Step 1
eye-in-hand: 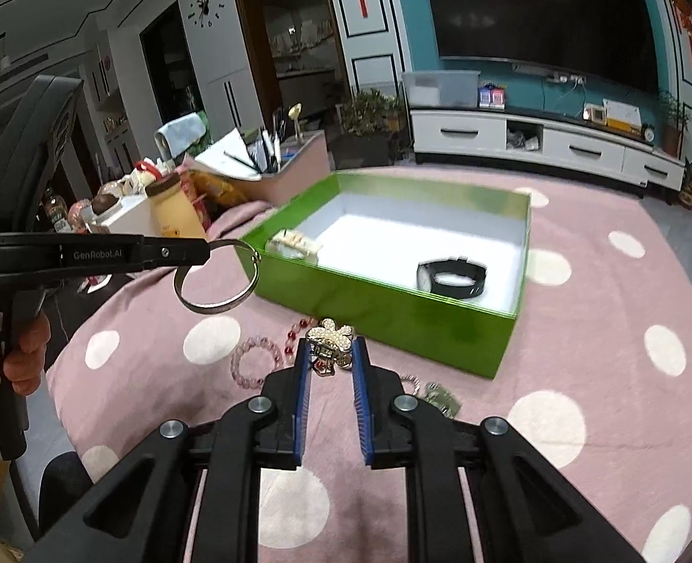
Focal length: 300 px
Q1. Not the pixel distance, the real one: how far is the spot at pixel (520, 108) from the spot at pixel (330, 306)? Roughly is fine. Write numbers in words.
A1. Two hundred one centimetres

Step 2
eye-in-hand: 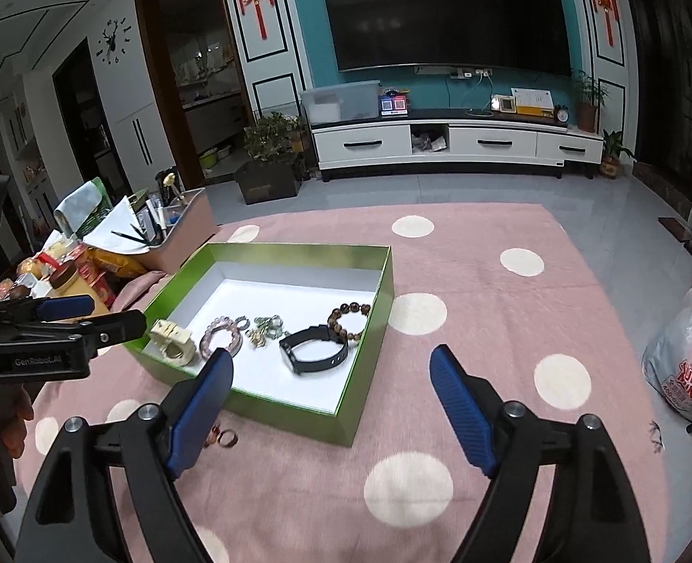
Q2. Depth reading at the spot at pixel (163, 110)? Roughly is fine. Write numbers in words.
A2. One hundred ninety-four centimetres

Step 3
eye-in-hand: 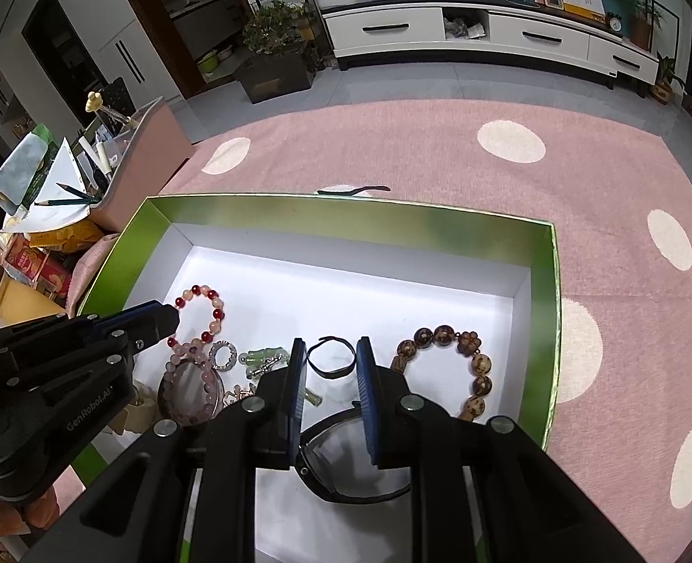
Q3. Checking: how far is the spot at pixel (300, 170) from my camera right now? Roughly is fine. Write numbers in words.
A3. Twenty-eight centimetres

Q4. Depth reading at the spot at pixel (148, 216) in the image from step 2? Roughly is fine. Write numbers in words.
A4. Forty-nine centimetres

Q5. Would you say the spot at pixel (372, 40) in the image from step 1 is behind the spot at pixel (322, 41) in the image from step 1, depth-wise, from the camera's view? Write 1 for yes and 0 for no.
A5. 0

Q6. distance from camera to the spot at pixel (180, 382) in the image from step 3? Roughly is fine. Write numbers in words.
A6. Eighteen centimetres

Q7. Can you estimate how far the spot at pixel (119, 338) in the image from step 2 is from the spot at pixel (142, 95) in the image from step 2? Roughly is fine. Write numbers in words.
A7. Two hundred ninety-two centimetres

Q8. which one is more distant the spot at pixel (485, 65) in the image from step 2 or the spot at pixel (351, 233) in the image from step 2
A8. The spot at pixel (485, 65) in the image from step 2

